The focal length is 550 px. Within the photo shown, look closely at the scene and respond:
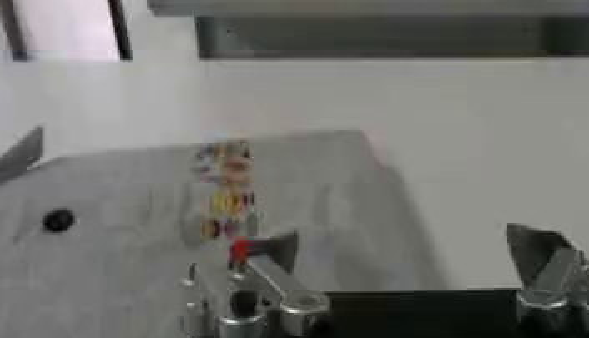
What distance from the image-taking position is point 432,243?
1.012ft

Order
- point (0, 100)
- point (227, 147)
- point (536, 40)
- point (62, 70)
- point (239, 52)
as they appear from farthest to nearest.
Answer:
point (239, 52) > point (536, 40) > point (62, 70) > point (0, 100) > point (227, 147)

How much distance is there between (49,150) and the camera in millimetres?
448

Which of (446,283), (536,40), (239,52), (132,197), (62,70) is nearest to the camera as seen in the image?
(446,283)

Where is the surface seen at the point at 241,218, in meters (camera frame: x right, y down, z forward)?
(-0.030, 0.029, 0.342)

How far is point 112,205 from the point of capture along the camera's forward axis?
0.367m

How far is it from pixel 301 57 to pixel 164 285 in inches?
49.55

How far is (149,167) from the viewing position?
15.86 inches

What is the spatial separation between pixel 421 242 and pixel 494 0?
86.8 cm

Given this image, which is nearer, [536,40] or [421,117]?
[421,117]

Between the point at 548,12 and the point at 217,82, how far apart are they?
778 mm

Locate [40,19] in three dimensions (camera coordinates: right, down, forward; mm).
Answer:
(-789, -479, 1874)

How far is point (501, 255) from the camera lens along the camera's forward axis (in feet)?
0.964

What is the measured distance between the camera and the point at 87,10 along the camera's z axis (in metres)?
1.824

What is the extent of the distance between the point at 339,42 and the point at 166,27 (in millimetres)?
529

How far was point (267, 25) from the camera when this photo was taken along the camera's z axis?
1.482m

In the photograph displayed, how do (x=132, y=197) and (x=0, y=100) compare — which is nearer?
(x=132, y=197)

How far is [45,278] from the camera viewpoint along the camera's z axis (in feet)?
1.030

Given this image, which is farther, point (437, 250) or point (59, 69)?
point (59, 69)

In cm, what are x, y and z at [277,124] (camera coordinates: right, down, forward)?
(-1.2, -3.7, 46.0)

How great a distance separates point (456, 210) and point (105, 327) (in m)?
0.199

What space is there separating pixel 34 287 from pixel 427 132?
0.907 ft

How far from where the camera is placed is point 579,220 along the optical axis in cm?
31.2
